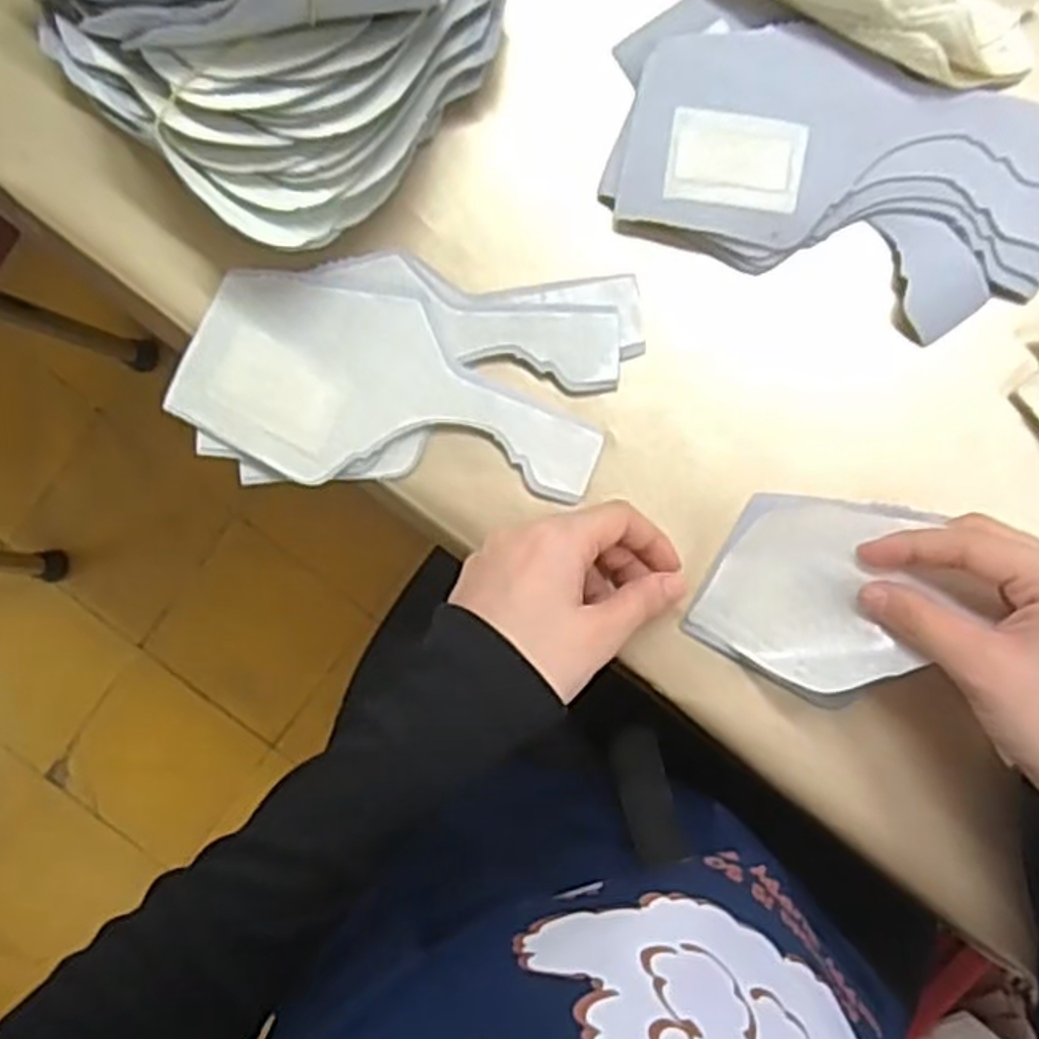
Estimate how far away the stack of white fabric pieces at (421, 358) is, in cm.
43.4
